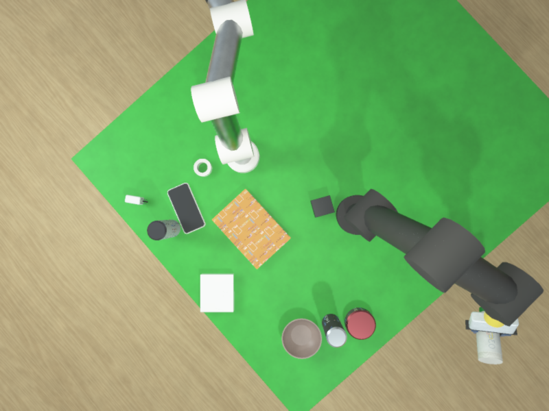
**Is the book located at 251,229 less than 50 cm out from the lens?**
No

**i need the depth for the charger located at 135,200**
The camera is 107.8 cm from the charger located at 135,200.

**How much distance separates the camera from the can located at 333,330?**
Roughly 94.9 cm.

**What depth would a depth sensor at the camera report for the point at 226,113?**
Around 74.9 cm.

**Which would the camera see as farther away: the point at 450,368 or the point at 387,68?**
The point at 450,368 sits farther back.

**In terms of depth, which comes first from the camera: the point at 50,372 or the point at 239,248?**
Looks like the point at 239,248.

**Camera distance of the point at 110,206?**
It's 180.6 cm away.

